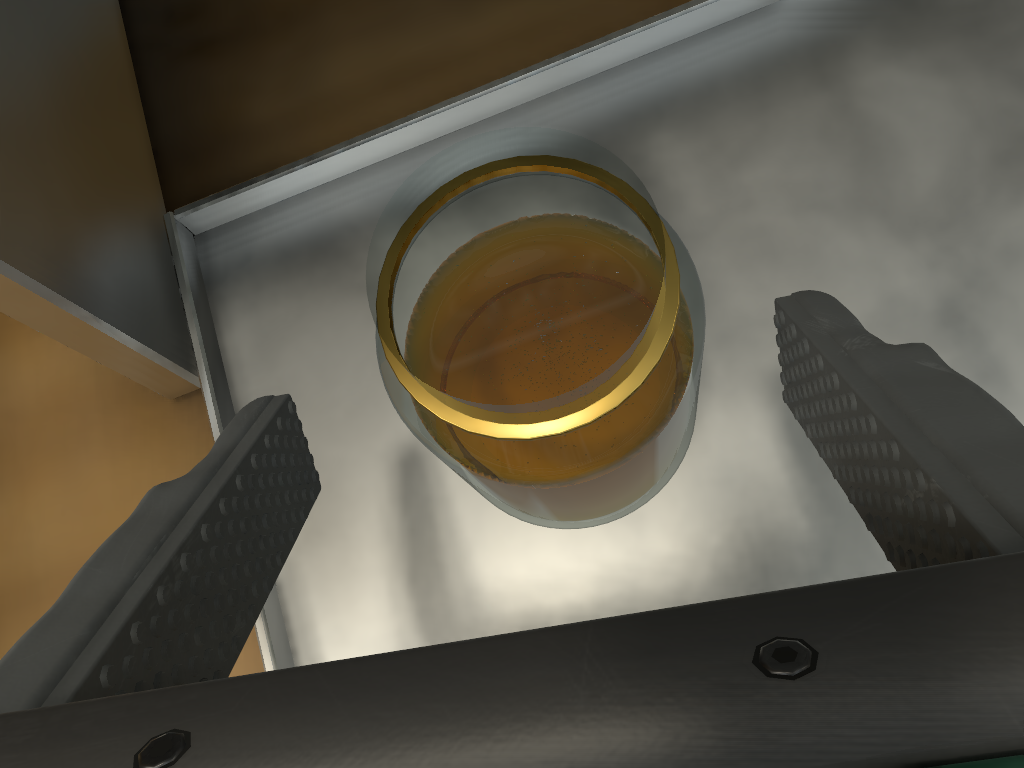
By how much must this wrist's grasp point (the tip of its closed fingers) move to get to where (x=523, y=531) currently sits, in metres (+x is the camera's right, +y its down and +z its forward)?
(-0.002, 0.041, 0.075)

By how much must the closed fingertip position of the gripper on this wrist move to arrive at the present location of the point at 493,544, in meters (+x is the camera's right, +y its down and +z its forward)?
(-0.011, 0.045, 0.075)

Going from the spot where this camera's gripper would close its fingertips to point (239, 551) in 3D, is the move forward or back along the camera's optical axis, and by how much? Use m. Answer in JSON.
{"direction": "back", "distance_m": 0.037}

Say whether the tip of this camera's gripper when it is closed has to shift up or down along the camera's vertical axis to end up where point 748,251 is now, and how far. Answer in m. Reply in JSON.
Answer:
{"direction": "up", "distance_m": 0.045}

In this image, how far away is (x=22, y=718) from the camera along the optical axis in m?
0.080

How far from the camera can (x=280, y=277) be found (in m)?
0.301

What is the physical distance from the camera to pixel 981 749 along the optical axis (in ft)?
0.180

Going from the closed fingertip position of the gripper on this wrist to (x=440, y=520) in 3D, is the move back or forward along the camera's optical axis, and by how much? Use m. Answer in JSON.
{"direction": "forward", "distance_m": 0.080}

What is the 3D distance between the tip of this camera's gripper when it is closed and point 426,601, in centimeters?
10.1

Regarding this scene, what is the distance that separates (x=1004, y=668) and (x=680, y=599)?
0.192 metres

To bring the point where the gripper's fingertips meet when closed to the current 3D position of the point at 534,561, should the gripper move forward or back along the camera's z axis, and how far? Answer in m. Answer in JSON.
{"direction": "forward", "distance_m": 0.072}

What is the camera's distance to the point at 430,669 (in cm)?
7.3

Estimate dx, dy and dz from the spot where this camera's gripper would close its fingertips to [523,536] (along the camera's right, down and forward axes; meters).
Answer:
(-0.002, 0.043, 0.075)

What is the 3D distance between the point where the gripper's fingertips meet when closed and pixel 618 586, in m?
0.090

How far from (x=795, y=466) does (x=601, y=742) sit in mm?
206

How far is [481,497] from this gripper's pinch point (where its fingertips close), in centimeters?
8.8

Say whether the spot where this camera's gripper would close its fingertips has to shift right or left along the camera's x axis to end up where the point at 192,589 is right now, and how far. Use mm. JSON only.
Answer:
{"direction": "left", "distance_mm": 53}

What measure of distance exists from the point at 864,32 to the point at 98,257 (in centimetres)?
25.5

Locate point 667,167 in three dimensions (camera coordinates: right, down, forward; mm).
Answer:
(52, -72, 288)

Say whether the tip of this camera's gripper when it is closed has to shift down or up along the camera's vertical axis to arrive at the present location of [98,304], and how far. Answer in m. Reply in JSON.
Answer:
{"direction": "up", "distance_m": 0.025}
